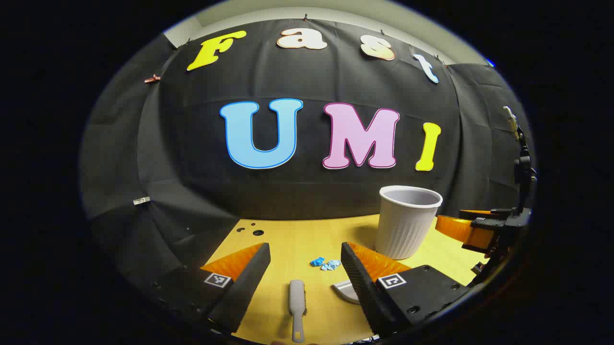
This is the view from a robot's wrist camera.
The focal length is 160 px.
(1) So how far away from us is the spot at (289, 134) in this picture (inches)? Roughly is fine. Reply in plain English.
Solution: It's about 22 inches away.
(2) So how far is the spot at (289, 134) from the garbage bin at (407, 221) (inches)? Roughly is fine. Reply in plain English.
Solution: Best guess: 21 inches.
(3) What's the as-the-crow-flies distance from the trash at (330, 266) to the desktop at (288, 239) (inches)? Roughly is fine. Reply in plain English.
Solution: About 10 inches apart.
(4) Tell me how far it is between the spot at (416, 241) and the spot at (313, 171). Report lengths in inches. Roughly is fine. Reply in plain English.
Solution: Best guess: 20 inches.
